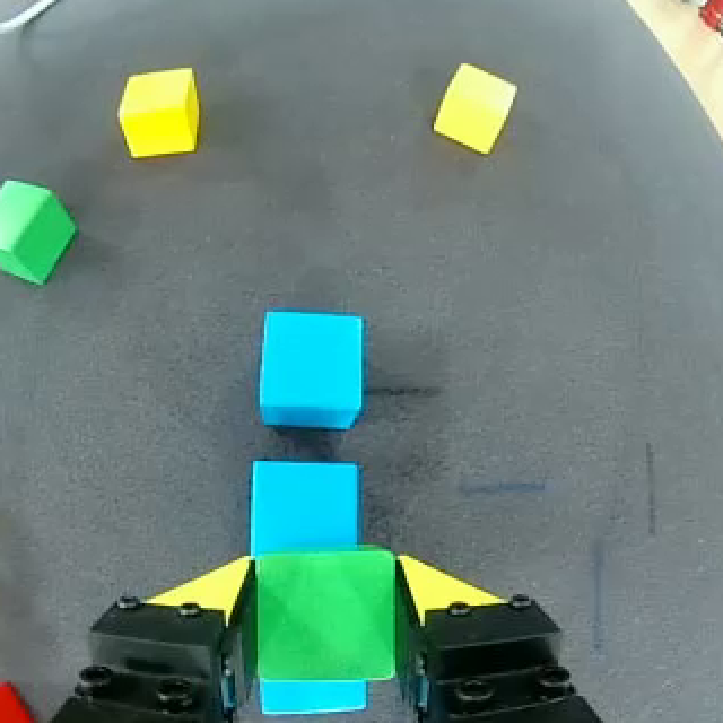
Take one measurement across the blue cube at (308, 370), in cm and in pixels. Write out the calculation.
Actual size ≈ 2.9 cm
Edge pixels: (263, 370), (362, 370)
Size in the image = 362 - 263 = 99 px
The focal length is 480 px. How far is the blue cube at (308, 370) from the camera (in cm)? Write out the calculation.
Depth = focal length · actual size / size in the image = 480 · 2.9 / 99 = 14.1 cm
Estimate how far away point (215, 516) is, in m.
0.154
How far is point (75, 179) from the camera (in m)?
0.184
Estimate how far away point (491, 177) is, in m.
0.206
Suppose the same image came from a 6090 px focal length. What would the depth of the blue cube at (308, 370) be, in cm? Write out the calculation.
Depth = focal length · actual size / size in the image = 6090 · 2.9 / 99 = 178.4 cm
